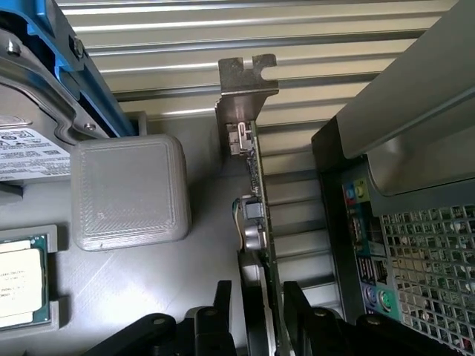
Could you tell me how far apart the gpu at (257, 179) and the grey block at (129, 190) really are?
Best guess: 7.2 centimetres.

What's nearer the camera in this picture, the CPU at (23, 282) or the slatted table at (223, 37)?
The CPU, by the look of it.

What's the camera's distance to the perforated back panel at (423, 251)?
It's about 14.5 centimetres away.

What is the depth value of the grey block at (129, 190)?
7.1 centimetres, roughly.

